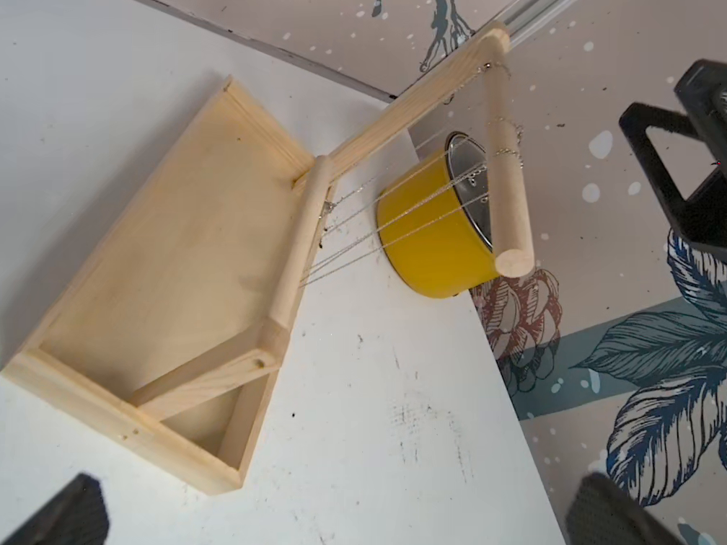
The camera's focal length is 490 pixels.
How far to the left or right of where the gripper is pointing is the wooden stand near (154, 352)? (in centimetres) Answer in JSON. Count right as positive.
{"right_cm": -12.6}

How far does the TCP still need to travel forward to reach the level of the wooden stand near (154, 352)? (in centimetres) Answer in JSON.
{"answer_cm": 20.0}

